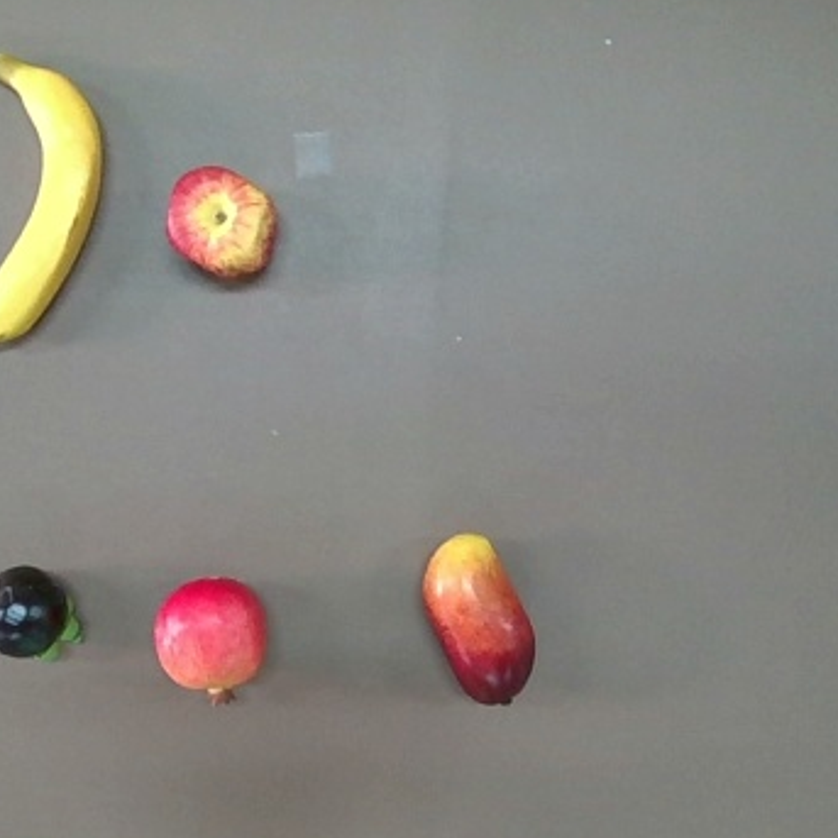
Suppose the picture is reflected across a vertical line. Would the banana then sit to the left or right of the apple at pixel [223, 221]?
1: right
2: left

1

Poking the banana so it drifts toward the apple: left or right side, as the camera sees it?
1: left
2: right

1

